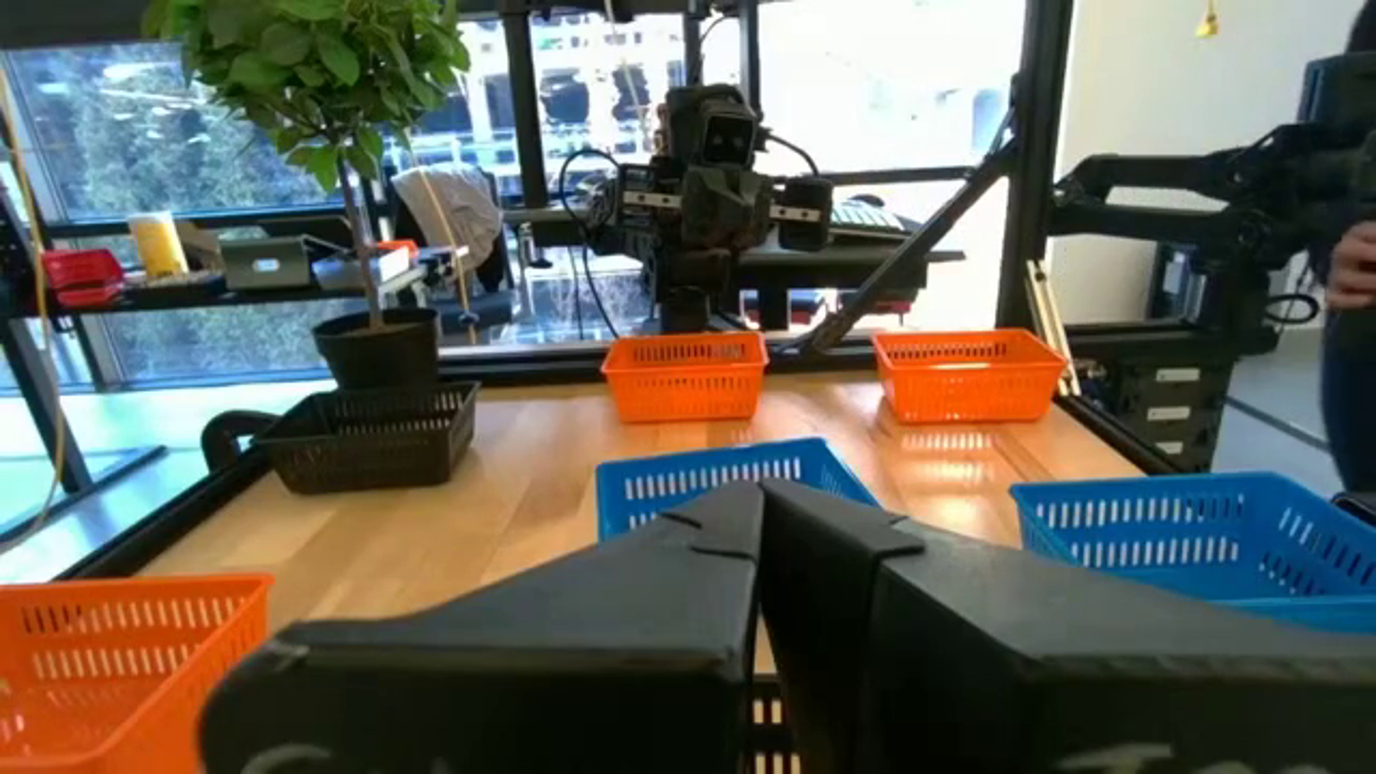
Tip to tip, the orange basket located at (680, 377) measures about 147 mm.
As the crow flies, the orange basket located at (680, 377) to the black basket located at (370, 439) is 277 mm.
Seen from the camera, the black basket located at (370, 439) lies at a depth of 560 mm.
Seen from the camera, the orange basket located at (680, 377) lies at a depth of 671 mm.
